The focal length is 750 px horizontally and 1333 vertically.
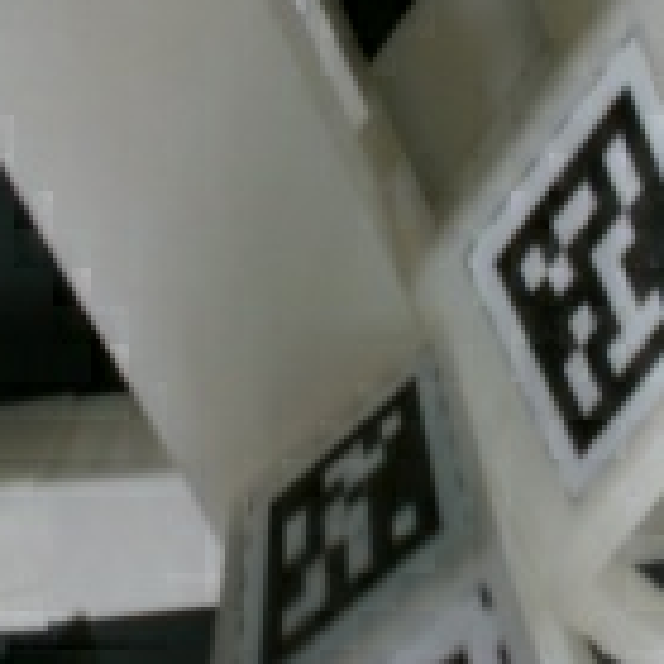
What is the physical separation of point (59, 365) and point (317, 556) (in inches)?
5.23

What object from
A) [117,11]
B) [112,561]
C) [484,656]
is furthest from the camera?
[112,561]

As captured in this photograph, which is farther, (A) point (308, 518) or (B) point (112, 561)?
(B) point (112, 561)

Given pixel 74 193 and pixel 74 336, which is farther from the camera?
pixel 74 336

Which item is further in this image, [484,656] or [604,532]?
[604,532]

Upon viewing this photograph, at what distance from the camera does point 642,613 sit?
110 mm

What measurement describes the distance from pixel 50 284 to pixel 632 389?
0.144 m

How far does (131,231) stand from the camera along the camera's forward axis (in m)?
0.093

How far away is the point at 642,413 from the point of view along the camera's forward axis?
98mm

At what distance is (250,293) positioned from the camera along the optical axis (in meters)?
0.095

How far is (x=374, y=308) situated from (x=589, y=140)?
2.9 cm

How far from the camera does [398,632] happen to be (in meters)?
0.066

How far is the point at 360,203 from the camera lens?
93mm

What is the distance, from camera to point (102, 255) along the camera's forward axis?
0.093 metres

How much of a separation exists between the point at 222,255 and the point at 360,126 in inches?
2.48

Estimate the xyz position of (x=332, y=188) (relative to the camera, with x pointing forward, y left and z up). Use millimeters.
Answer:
(92, 0, 10)

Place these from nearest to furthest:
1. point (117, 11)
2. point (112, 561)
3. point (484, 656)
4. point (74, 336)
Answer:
point (484, 656) → point (117, 11) → point (112, 561) → point (74, 336)

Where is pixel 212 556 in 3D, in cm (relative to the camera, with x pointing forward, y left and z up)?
(17.2, 2.7, -2.8)

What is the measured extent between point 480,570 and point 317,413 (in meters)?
0.036

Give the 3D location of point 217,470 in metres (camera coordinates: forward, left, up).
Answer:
(0.099, 0.015, -0.010)

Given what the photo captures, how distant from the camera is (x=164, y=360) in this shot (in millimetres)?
96

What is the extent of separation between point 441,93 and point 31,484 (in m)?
0.107

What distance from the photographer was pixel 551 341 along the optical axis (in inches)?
3.75
